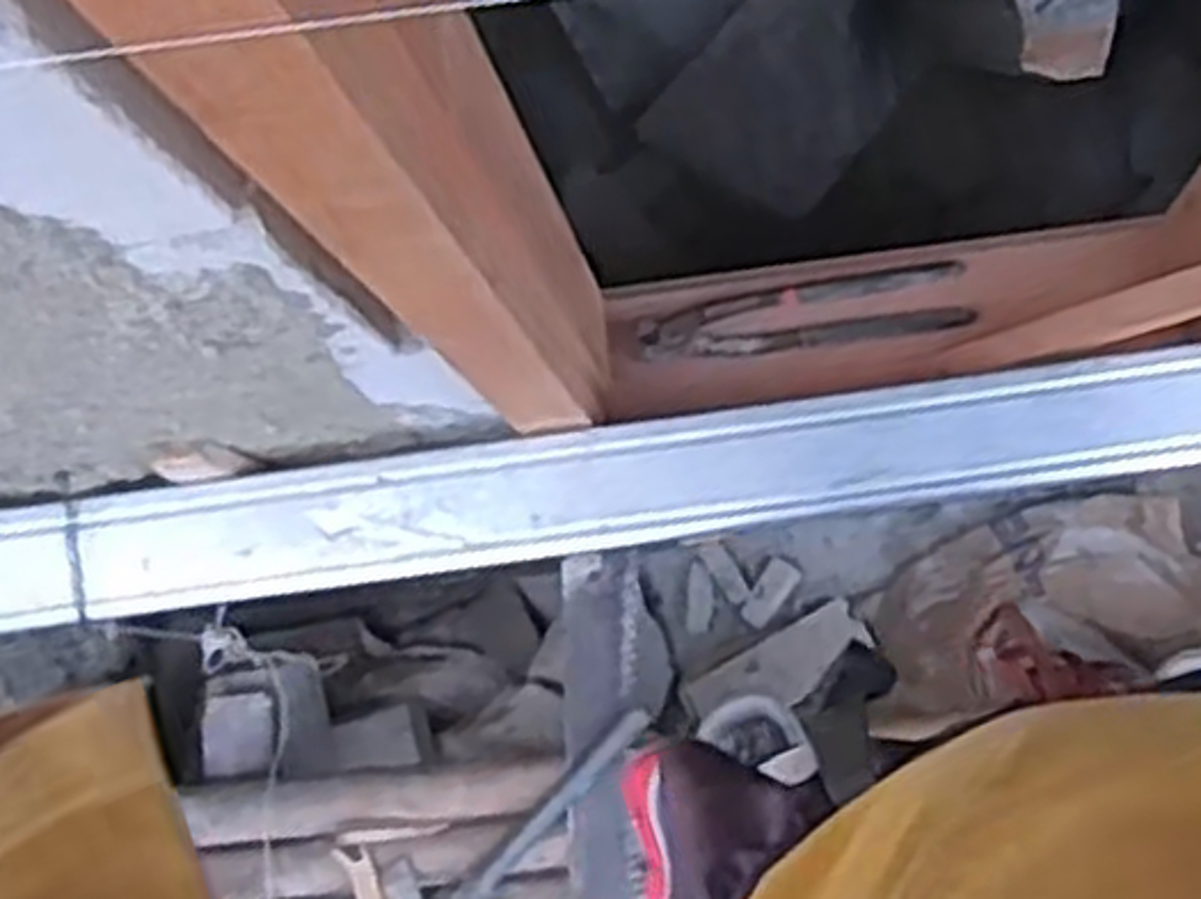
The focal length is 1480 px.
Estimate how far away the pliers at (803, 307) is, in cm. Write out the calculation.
Edges: (638, 346), (965, 300)
Actual size across the line of sight ~ 21.9 cm
Apparent size = sqrt((965 - 638)**2 + (346 - 300)**2) = 330 px
Distance = focal length * actual size / apparent size = 1480 * 21.9 / 330 = 98.2 cm
